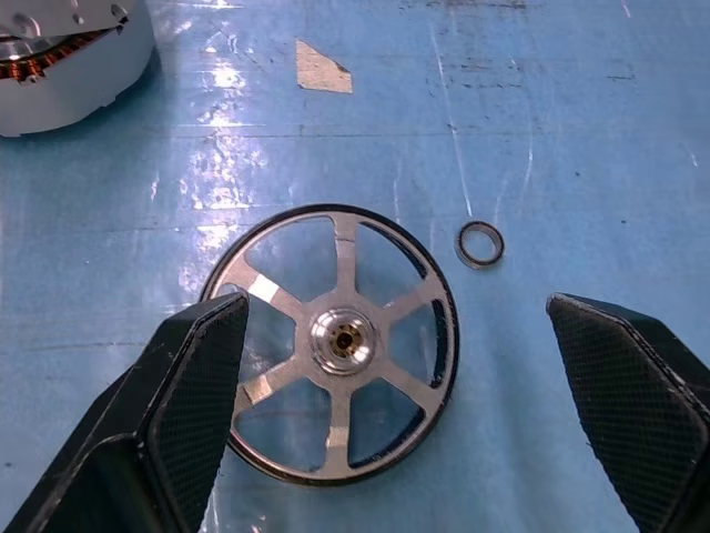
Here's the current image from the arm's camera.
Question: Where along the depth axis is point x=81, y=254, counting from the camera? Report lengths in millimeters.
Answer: 151

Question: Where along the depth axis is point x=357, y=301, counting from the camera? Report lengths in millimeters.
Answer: 130

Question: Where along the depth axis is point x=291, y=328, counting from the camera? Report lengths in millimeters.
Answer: 153

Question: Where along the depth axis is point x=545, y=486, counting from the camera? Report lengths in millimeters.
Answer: 149

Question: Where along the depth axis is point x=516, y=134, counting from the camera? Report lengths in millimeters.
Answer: 201

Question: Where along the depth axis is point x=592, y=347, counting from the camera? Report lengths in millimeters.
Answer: 85

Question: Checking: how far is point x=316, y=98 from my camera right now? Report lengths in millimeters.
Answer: 191

